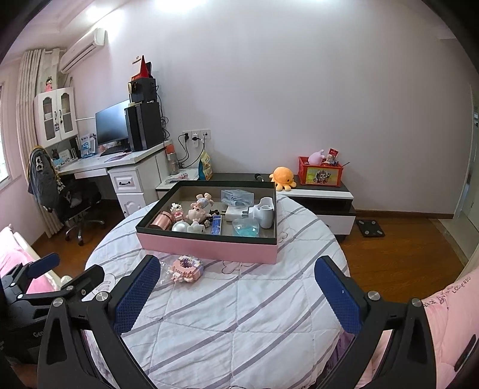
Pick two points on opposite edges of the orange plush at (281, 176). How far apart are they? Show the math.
Real size ≈ 18.0 cm
Edge pixels: (277, 167), (288, 190)
Size in the image = √((288 - 277)² + (190 - 167)²) = 25 px
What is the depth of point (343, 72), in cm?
100.2
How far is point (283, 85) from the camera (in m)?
1.171
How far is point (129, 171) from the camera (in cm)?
111.3
